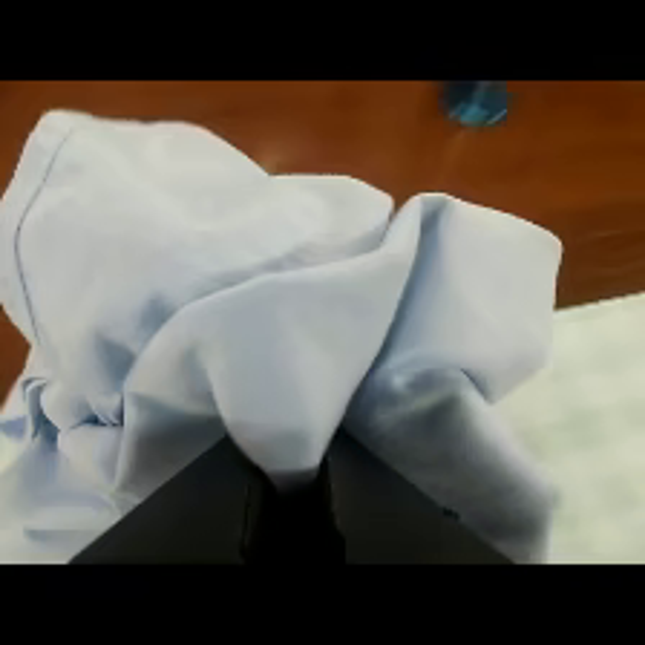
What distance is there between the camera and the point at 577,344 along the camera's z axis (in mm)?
812

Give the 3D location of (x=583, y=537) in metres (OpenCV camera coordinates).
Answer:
(0.282, 0.203, 0.690)

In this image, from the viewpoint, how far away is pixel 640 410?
2.547 ft

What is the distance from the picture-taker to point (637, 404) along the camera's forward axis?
0.779 meters

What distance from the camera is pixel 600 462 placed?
73.6 cm

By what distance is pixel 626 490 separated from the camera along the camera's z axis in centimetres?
72.3

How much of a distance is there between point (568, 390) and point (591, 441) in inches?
2.48

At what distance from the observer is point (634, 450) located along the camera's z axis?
2.458 feet

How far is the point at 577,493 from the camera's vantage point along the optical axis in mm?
714

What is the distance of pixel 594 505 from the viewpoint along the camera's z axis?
710mm

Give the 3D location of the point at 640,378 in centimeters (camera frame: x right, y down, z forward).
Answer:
(39.3, 5.2, 79.9)

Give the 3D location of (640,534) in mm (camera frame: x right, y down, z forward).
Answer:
(344, 203, 700)

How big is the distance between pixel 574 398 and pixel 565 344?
2.80 inches

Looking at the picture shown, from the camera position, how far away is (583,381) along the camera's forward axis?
0.786 metres
